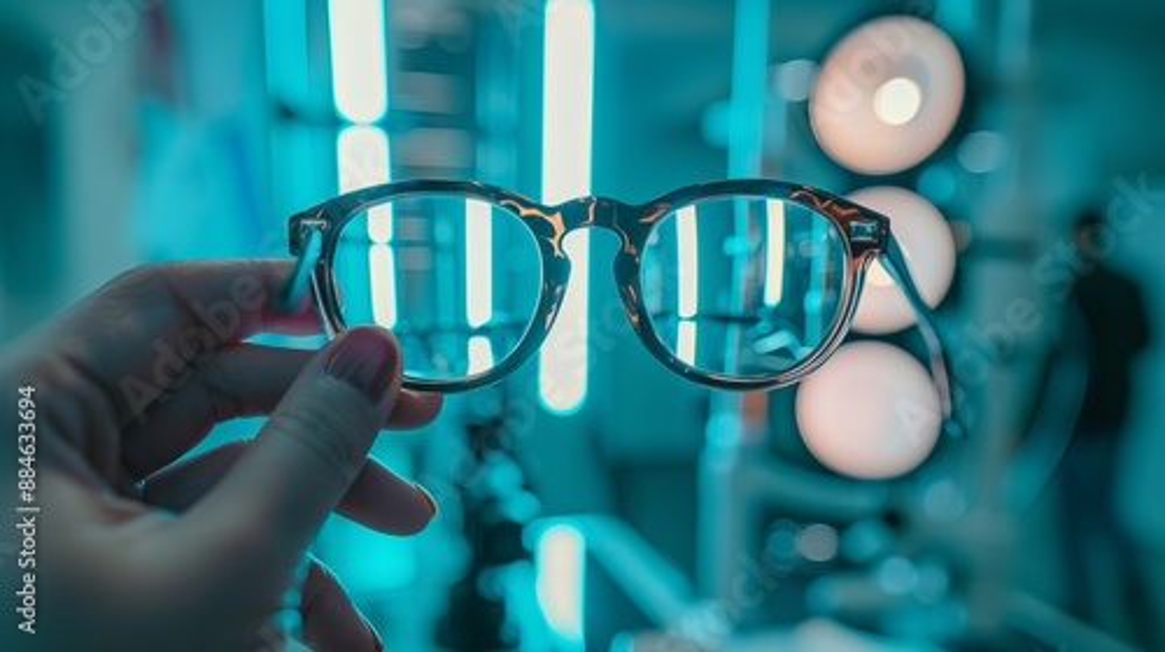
### If I'm looking through this camera, how far away is the black eyeglass frame seen at (627,264)?
[a] 16.2 centimeters
[b] 8.5 centimeters
a

### Tell me the distance from the viewpoint to point (52,450).
[a] 3.4 centimeters
[b] 7.5 centimeters
[c] 5.0 centimeters
[d] 11.2 centimeters
d

### Can you see whether the eyeglass nose bridge seen at (597,220) or point (180,12) is farther from the camera?
[a] point (180,12)
[b] the eyeglass nose bridge seen at (597,220)
a

### How far back from the lens is the eyeglasses seen at (667,278)?
[a] 46.0 centimeters
[b] 28.4 centimeters
[c] 17.5 centimeters
c

### Distance of point (1154,536) from the lens?
[a] 24.1 centimeters
[b] 8.5 centimeters
[c] 14.3 centimeters
[d] 40.5 centimeters
a

